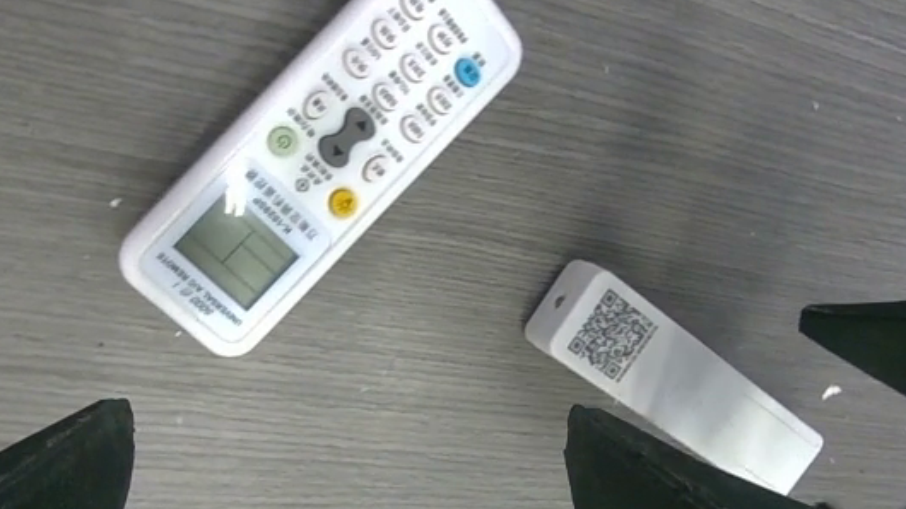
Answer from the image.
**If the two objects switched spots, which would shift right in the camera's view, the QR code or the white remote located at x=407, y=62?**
the white remote

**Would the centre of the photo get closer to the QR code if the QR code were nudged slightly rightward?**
no

